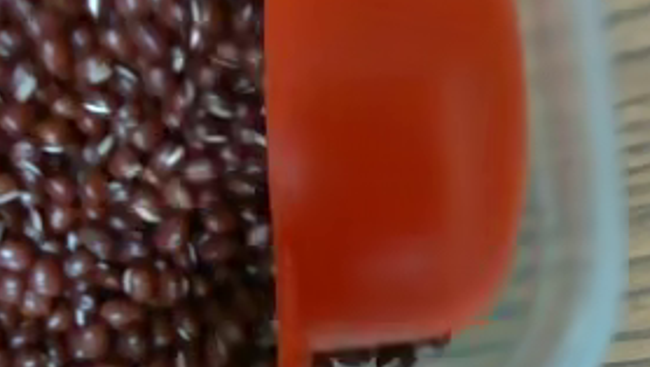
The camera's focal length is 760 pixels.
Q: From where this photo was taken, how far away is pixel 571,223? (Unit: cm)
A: 18.1 cm
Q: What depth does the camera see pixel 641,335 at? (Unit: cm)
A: 18.9 cm
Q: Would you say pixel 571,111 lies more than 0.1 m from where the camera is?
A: Yes
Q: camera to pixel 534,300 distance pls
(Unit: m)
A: 0.185 m
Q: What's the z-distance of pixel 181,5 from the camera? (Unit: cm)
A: 14.9 cm
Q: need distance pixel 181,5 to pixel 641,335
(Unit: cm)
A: 13.6 cm
